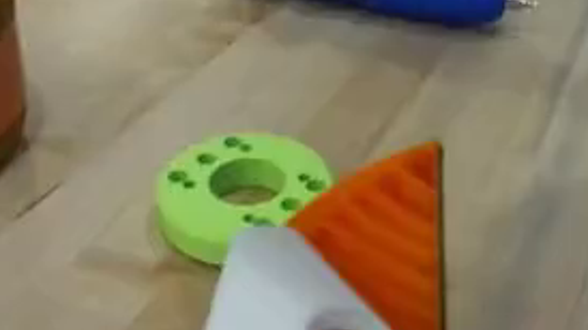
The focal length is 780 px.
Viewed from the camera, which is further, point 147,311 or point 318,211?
point 147,311

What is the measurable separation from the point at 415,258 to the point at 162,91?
0.38m

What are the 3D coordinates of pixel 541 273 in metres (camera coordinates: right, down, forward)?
(0.124, 0.055, 0.380)

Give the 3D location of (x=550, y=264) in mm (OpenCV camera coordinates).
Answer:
(130, 51, 384)

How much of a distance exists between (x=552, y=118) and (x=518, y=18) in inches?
5.57

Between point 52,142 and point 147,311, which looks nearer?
point 147,311

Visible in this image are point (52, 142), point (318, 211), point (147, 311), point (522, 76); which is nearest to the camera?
point (318, 211)

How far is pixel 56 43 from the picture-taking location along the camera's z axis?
1.835 feet

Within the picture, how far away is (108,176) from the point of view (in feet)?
1.46

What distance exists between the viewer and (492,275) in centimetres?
38.0

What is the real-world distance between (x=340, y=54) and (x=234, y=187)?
0.535 feet

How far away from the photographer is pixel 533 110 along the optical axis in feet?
1.62

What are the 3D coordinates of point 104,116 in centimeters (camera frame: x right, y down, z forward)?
(-10.9, -2.9, 49.0)

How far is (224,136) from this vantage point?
1.437 ft

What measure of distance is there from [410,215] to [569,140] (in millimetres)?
339

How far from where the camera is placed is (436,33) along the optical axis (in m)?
0.57

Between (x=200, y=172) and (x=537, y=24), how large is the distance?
31.6 centimetres

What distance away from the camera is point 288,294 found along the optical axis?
142mm

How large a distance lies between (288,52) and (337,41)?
0.04 meters

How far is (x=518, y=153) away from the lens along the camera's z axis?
457 mm

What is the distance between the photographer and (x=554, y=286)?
373 mm

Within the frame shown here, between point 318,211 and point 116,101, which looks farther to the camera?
point 116,101

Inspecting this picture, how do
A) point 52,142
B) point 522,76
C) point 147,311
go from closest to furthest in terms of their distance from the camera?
point 147,311 → point 52,142 → point 522,76
